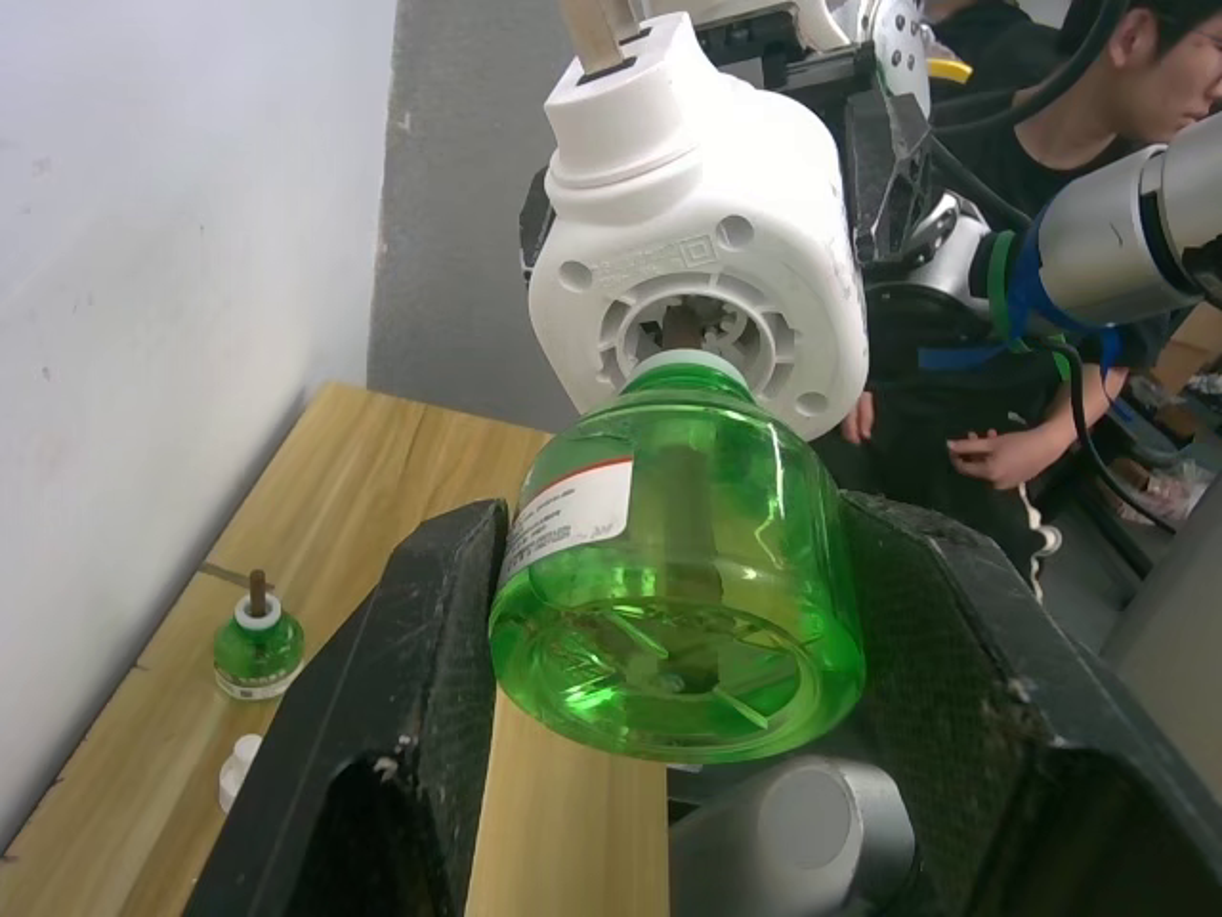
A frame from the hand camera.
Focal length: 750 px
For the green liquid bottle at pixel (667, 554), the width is 4.2 centimetres.
